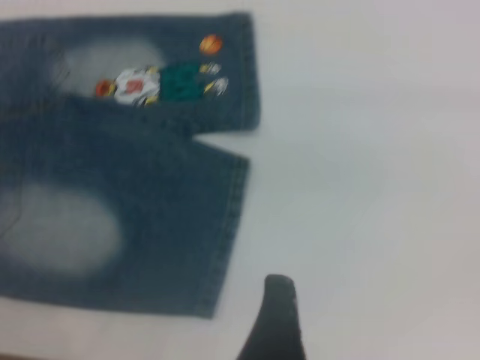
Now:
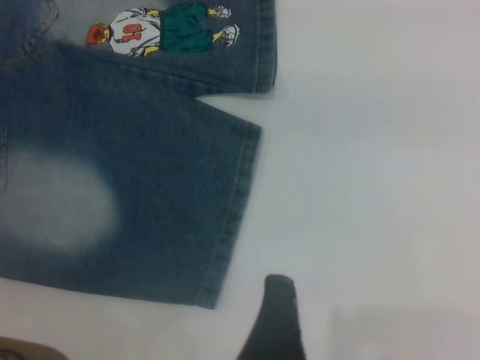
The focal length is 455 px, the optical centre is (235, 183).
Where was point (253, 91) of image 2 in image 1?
[241, 128]
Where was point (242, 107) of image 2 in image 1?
[232, 143]
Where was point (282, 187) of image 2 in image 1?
[269, 209]
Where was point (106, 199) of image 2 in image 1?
[111, 226]
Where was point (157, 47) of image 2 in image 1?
[156, 98]
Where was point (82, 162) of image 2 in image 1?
[90, 194]
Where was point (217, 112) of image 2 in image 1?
[210, 147]
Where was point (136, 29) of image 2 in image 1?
[138, 84]
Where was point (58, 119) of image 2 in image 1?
[69, 158]
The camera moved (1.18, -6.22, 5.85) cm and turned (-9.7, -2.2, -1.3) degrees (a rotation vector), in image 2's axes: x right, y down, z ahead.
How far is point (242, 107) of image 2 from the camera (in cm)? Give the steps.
In image 1: (232, 143)
Lens distortion: small
With the camera's turn undone = (232, 143) rotated by (9.7, 2.2, 1.3) degrees = (252, 64)
Parallax in y = 64 - 107 = -43 px
Pixels from centre = 64 - 183 = -119 px
Depth = (focal length · move down - pixels from centre · move ahead) / parallax = (455 · (-6.22) - (-119) · 5.85) / (-43) = (-2830.1 - (-696.15)) / (-43) = -2133.95 / (-43) = 49.6 cm
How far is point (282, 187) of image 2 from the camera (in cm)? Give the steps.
In image 1: (269, 209)
Lens distortion: small
With the camera's turn undone = (269, 209) rotated by (9.7, 2.2, 1.3) degrees = (287, 133)
Parallax in y = 133 - 187 = -54 px
Pixels from centre = 133 - 183 = -50 px
Depth = (focal length · move down - pixels from centre · move ahead) / parallax = (455 · (-6.22) - (-50) · 5.85) / (-54) = (-2830.1 - (-292.5)) / (-54) = -2537.6 / (-54) = 47.0 cm
